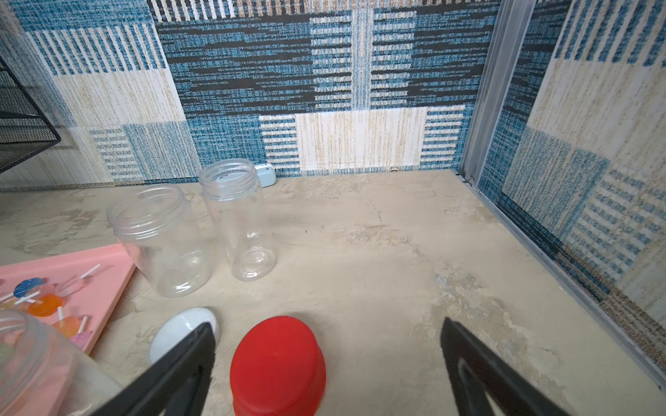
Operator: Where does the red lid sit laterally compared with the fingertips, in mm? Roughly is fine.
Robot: 37 millimeters to the left
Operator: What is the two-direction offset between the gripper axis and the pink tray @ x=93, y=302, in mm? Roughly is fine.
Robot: 257 millimeters to the left and 113 millimeters down
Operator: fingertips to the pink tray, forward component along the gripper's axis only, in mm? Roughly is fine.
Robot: 118 millimeters
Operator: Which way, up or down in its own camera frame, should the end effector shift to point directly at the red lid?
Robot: Down
